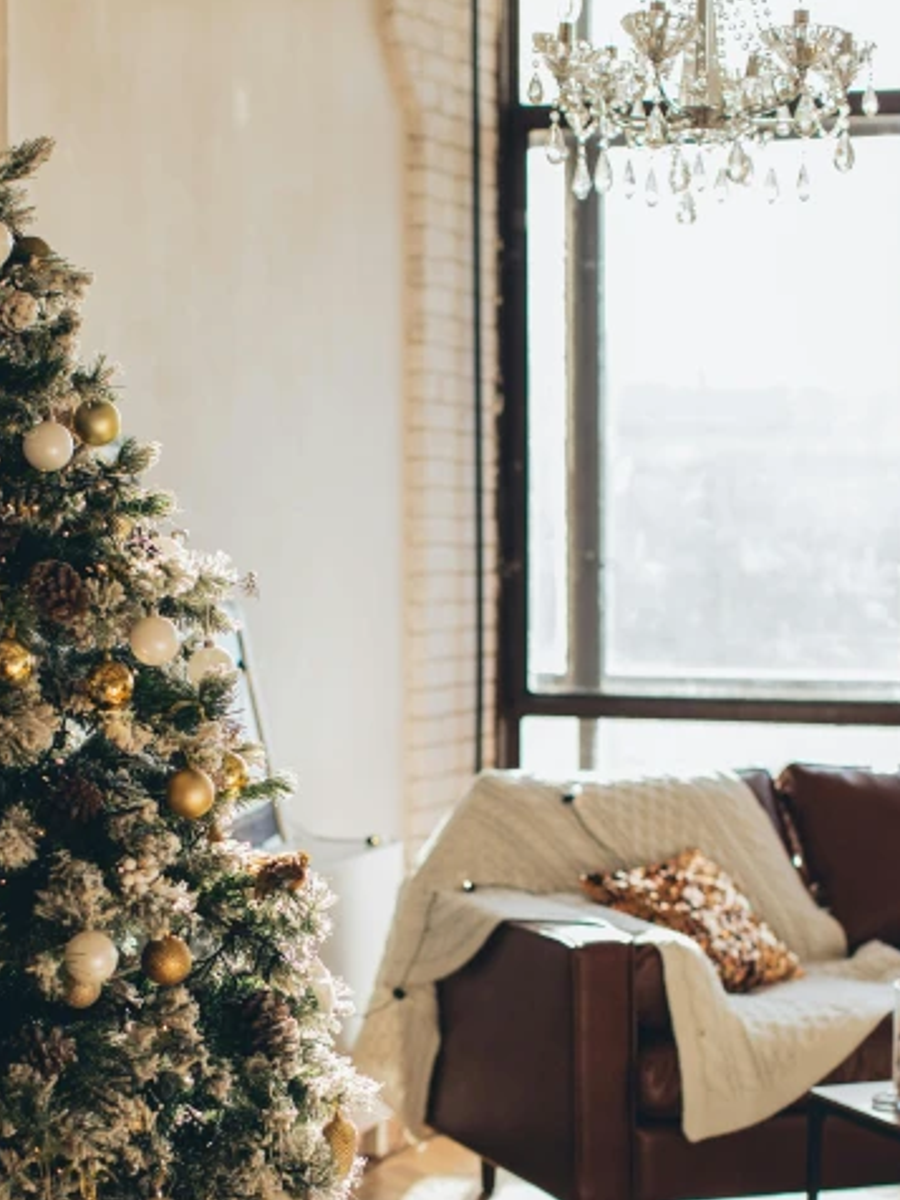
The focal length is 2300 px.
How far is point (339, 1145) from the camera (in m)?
2.75
